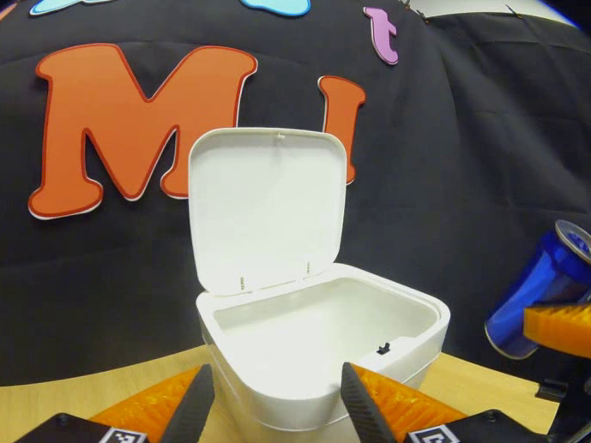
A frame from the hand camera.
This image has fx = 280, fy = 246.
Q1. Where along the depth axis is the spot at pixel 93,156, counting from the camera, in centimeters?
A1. 30.9 centimeters

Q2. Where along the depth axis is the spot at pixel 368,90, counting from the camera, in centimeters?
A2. 64.7 centimeters

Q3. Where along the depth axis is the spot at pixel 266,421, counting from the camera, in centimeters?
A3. 13.5 centimeters

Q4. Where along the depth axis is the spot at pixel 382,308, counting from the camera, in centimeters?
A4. 29.7 centimeters

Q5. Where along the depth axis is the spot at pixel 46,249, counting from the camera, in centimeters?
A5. 28.1 centimeters

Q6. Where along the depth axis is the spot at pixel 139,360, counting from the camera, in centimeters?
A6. 43.0 centimeters

